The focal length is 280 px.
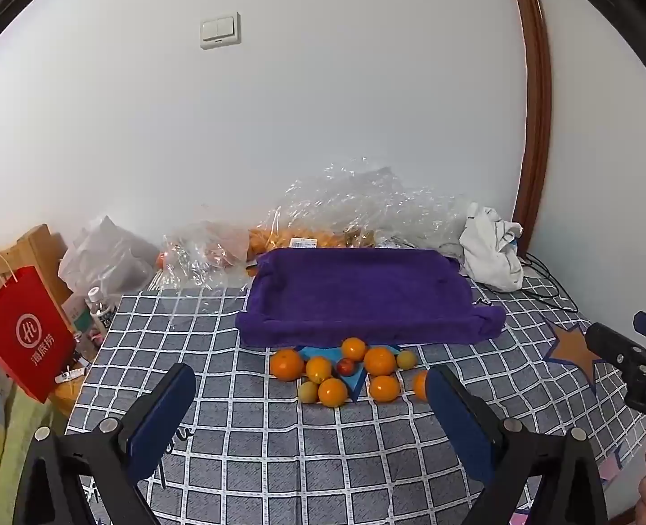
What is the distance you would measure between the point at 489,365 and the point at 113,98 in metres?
0.943

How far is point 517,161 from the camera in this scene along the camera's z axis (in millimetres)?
609

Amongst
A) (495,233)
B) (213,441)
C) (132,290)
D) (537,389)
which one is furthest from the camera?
(132,290)

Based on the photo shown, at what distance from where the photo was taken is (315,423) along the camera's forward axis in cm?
26.4

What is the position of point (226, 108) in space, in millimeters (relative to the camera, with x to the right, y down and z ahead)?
(-207, -345, 516)

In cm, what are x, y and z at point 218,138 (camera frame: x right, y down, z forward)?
(-22.9, -28.2, 54.7)

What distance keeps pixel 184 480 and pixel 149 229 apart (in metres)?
0.622

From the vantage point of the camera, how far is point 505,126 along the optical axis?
561 millimetres

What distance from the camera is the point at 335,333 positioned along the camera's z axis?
14.03 inches

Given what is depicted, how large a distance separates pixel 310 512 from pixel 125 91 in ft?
2.781

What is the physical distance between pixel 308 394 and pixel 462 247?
476 mm

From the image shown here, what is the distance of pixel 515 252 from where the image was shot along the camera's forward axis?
1.718ft

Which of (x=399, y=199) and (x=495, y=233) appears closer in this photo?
(x=495, y=233)

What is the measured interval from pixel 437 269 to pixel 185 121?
24.75 inches

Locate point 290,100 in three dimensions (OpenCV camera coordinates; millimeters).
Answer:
(-65, -352, 525)

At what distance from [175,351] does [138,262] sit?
361 mm

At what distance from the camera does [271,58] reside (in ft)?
1.552

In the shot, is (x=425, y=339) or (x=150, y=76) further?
(x=150, y=76)

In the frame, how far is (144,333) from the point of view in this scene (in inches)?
14.50

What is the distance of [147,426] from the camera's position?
0.058m

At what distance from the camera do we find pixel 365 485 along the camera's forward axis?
0.656ft

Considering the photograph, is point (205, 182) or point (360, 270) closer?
point (360, 270)

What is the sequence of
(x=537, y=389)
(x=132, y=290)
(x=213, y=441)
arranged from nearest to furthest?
1. (x=213, y=441)
2. (x=537, y=389)
3. (x=132, y=290)
